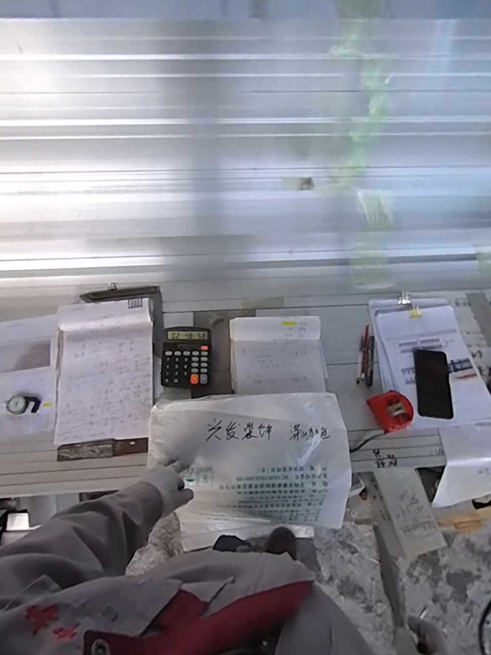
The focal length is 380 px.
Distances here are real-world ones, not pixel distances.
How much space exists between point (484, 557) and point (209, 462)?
3.681 feet

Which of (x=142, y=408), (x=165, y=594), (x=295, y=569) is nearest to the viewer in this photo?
(x=165, y=594)

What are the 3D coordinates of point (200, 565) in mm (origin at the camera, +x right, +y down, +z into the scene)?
(-46, 245, 389)

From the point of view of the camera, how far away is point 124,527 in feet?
1.736

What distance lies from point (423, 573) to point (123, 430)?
113.8 centimetres

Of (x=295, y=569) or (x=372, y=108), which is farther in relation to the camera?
(x=372, y=108)

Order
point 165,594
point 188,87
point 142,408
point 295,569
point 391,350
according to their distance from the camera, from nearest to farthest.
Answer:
1. point 165,594
2. point 295,569
3. point 142,408
4. point 391,350
5. point 188,87

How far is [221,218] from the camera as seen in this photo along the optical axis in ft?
3.569

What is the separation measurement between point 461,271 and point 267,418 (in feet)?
2.251

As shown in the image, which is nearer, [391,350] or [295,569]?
[295,569]

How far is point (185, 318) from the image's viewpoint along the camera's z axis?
0.960 meters

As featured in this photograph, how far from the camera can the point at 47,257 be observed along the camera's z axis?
3.384 feet

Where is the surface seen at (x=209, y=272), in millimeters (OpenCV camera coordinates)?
(-99, -152, 1045)

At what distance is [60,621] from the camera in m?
0.235

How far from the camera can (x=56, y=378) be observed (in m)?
0.880

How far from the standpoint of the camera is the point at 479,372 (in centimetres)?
93.6

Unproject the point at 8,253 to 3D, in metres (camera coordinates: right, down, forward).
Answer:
(-0.626, -0.194, 1.004)

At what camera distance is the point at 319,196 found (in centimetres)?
110.8

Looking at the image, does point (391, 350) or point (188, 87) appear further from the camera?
point (188, 87)

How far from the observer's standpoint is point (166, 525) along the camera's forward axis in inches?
51.17

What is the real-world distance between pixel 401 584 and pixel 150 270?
1.292 m

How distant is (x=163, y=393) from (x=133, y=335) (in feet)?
0.522

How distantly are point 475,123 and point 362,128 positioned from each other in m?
0.361
